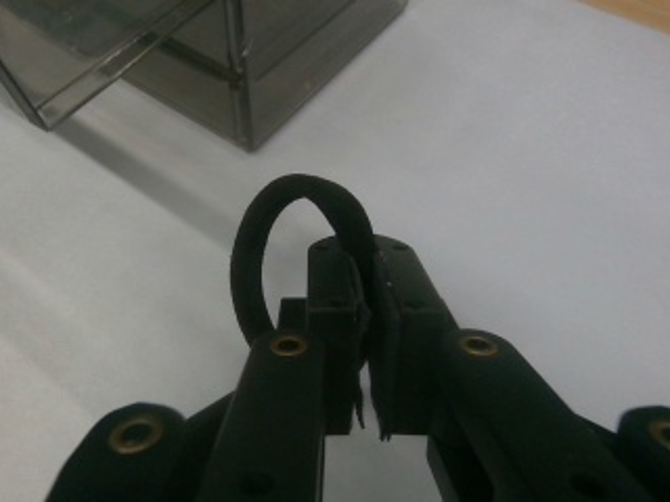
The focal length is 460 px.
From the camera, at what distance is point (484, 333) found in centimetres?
7.6

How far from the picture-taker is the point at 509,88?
225 mm

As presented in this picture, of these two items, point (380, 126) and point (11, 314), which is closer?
point (11, 314)

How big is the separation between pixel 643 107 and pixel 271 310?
0.675 feet

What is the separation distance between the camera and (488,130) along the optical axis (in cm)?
21.0

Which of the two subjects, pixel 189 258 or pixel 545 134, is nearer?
pixel 189 258

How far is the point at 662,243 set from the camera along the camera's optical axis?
18.7cm

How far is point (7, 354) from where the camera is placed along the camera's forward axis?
14.1 centimetres

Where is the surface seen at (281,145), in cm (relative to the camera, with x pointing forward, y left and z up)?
(19.4, 2.3, 4.5)

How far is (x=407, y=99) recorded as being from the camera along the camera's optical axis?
0.22 m

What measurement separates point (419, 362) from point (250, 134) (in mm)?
131

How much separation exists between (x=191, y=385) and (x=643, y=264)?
174 millimetres

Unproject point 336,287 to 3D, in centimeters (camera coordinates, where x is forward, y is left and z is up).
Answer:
(8.6, 0.0, -0.7)

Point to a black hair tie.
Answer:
[287, 224]

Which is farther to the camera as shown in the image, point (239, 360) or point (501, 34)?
point (501, 34)

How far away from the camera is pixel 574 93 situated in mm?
228

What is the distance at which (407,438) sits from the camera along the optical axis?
0.14m

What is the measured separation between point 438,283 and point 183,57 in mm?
126
